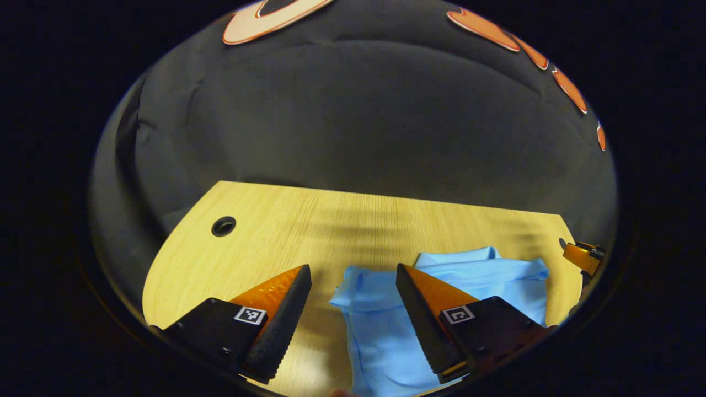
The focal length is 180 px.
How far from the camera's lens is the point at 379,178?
12.81 inches

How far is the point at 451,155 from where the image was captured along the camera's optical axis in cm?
25.2

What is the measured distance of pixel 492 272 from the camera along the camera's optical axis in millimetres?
189

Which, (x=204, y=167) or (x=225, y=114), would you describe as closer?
(x=225, y=114)

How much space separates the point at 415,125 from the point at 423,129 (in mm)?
15

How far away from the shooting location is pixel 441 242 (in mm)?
264

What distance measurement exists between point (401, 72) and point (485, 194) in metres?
0.322

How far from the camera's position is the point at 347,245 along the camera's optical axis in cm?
26.1

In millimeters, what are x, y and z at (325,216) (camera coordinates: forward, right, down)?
(310, -48, 31)

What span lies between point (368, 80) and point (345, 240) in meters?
0.270

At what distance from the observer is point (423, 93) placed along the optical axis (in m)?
0.182

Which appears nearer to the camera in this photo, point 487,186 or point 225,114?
point 225,114

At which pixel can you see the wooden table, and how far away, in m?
[265, 242], 0.257 m

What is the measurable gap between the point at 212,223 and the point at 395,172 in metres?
0.388

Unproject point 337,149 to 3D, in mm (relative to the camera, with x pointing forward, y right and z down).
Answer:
(285, -25, -101)

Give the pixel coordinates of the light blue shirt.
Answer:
[496,278]

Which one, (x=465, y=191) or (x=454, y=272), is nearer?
(x=454, y=272)

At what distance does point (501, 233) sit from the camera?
270mm

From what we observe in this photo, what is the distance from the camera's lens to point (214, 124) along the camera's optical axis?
0.800 ft
